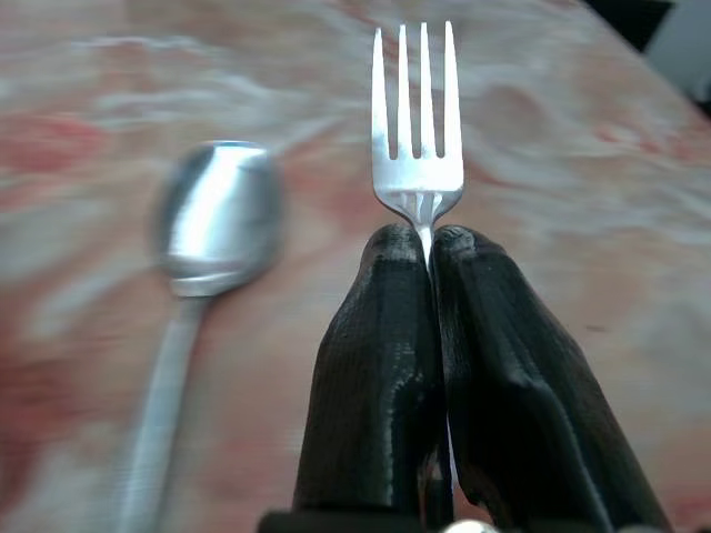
Depth estimate for pixel (508, 303), please. [inches] Digits only. 2.6
please estimate depth for pixel (624, 149)
[inches] Digits only. 9.7
How far is pixel (541, 242) from where the picture was taken? [inches] Digits only. 7.0
Tell me if pixel (419, 158) is farther away than pixel (590, 203). Return a boolean. False
how far pixel (541, 242) from pixel (587, 237)
[inches] Digits only. 1.0
Estimate the camera's range to pixel (587, 237). [inches] Digits only. 7.4
Is pixel (89, 149) less than 4 inches away from where the picture was taken? Return a boolean. False
